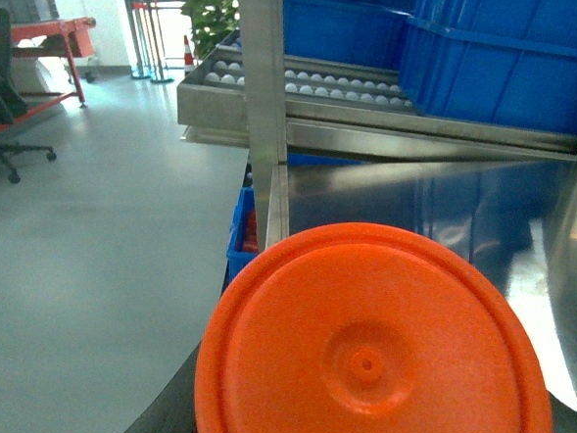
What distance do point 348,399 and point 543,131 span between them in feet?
2.808

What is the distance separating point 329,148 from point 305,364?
667 millimetres

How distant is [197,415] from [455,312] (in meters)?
0.046

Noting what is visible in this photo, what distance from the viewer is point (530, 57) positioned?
0.709 m

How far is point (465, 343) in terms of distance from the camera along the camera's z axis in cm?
6.4

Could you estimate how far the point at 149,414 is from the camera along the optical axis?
0.067 metres

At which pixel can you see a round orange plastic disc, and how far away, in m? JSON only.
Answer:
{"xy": [370, 351], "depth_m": 0.065}

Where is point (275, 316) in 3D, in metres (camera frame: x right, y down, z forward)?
(-0.002, 0.017, 0.066)

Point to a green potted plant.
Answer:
[212, 13]

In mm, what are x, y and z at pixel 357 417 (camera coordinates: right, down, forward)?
(11, 34, 64)

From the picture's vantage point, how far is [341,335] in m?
0.066

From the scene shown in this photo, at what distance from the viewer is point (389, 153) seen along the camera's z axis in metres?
0.716

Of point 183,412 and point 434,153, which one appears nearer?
point 183,412

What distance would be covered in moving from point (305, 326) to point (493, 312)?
32 millimetres

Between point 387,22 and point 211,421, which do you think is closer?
point 211,421

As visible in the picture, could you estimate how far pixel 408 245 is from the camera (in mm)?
67

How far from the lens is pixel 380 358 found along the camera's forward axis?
0.065m

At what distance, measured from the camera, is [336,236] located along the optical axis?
6.8cm

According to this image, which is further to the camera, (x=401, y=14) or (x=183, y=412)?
(x=401, y=14)
